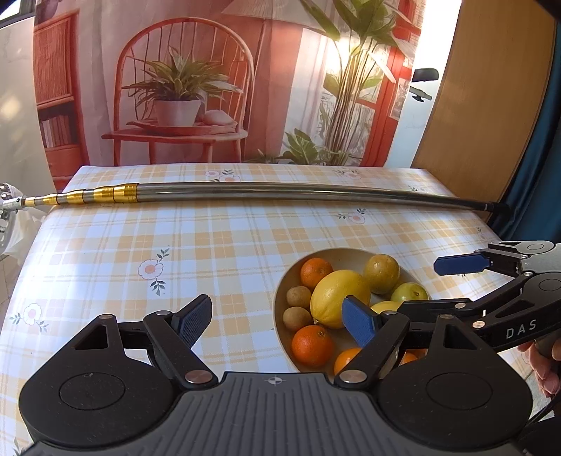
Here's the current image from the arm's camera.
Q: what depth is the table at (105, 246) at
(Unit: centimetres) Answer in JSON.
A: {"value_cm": 29.5}
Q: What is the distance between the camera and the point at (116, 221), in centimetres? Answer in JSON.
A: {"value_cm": 33.2}
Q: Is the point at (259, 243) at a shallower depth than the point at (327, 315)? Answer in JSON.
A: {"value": false}
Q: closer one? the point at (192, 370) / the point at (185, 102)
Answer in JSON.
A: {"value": "point at (192, 370)"}
